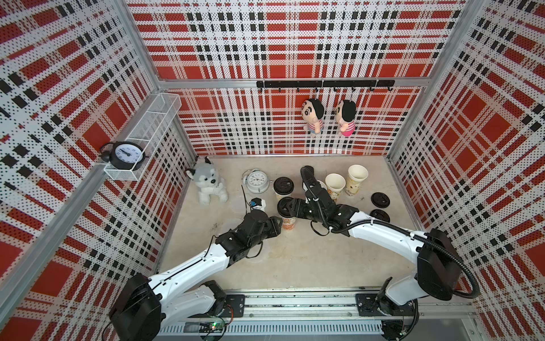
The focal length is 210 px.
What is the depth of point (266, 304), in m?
0.761
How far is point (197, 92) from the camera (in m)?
0.955
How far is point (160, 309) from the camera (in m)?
0.398
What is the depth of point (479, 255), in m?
0.719
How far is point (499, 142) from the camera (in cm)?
64.9
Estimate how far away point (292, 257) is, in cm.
86.4
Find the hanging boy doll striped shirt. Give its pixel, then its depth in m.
(313, 110), 0.926 m
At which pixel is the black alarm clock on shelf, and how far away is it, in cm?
(129, 156), 65.6 cm
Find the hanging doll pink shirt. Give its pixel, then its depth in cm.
(345, 114), 95.9 cm
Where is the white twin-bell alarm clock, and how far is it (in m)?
(256, 181), 1.071 m
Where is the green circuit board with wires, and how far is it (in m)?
(210, 331), 0.727 m
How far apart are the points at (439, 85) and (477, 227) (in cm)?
59.8
